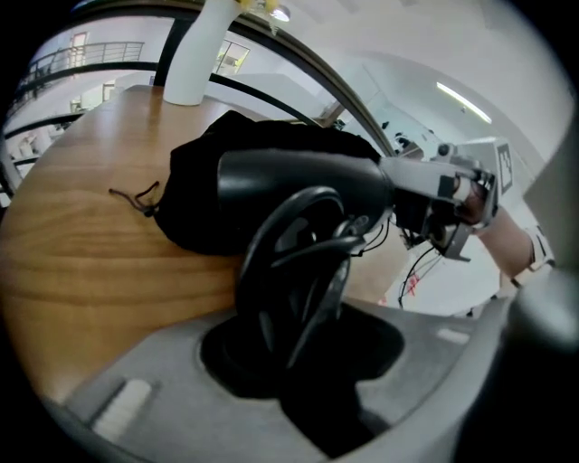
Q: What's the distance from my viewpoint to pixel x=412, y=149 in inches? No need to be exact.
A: 45
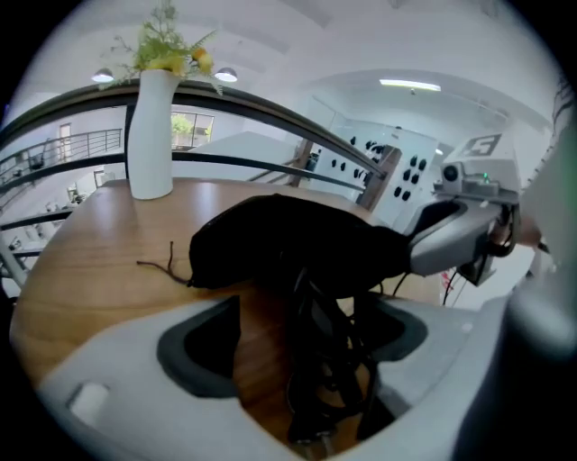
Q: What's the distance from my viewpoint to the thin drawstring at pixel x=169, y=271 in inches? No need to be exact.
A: 5
